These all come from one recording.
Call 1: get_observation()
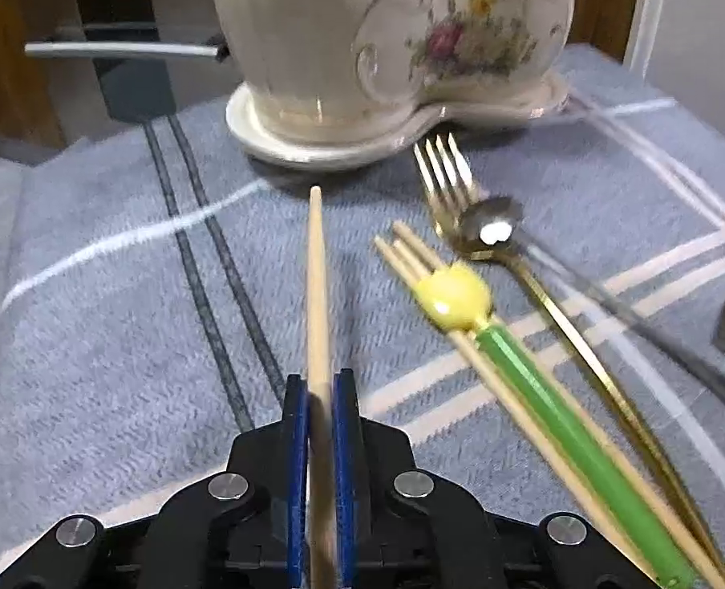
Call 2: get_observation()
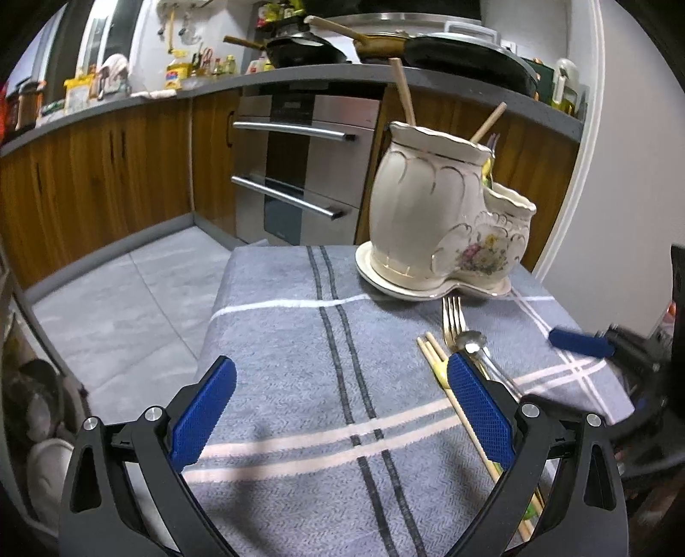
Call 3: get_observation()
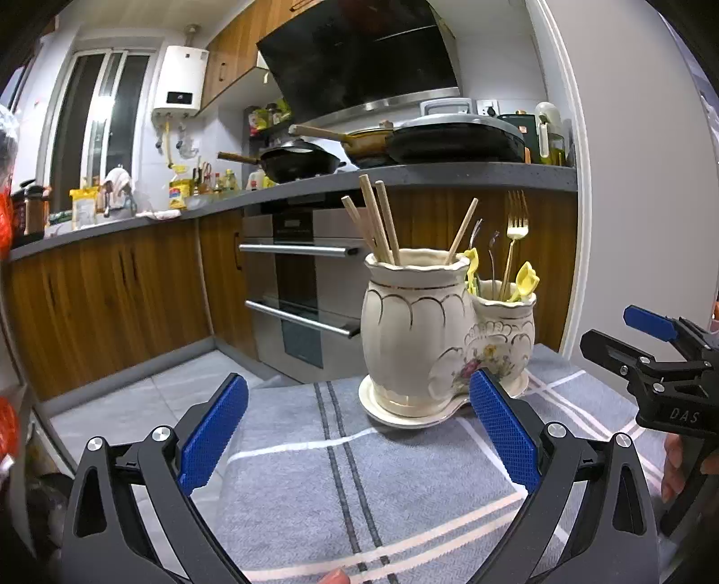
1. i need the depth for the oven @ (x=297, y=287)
0.846 m.
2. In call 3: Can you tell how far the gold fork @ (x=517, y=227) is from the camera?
0.280 m.
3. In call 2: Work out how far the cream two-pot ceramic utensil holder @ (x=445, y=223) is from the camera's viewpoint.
0.181 m.
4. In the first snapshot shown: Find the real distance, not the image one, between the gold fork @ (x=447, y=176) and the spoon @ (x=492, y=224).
0.032 m.
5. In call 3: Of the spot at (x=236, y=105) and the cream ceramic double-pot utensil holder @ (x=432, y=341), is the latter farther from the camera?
No.
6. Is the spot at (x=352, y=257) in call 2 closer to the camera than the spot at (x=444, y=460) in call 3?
No.
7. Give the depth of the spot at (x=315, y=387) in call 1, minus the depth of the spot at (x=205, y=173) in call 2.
-0.942 m.
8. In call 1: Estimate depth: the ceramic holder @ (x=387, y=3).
0.154 m.
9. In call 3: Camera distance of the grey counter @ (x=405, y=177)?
0.525 m.
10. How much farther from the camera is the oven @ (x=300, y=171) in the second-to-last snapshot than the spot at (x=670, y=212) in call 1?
0.516 m.
